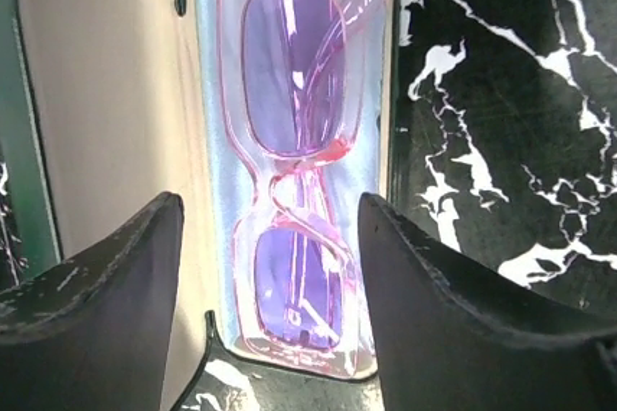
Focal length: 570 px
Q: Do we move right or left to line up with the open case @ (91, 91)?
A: Left.
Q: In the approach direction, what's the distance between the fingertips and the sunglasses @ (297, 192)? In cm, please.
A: 3.3 cm.
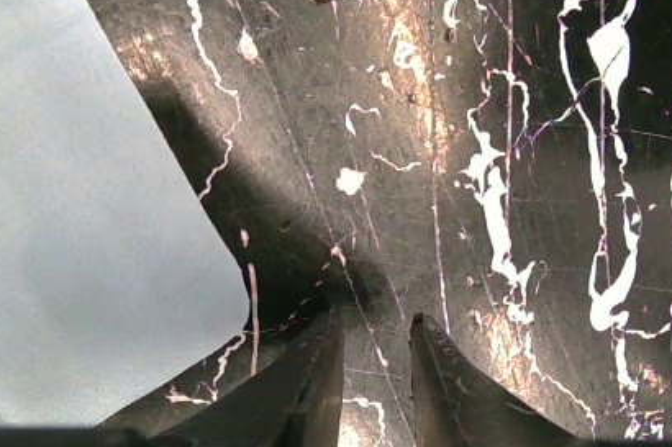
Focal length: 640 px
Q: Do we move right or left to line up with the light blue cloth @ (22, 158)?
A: Left.
